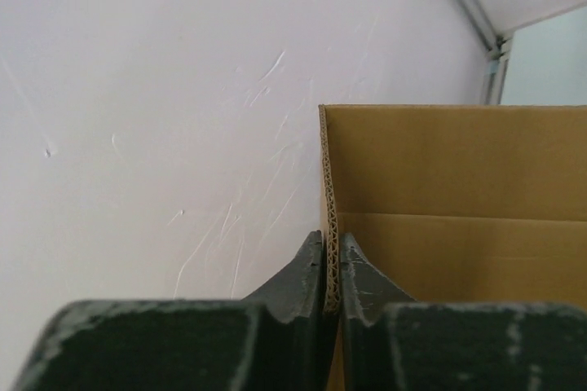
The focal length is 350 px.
Input: Work out how far left or right the cardboard box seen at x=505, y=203 is from the claw. Report lengths in cm. Tell me briefly.
Output: Best guess: 11.1 cm right.
Input: Tell me whether the jaws would still fall short of the cardboard box once pushed 4 cm along their axis.
Output: Yes
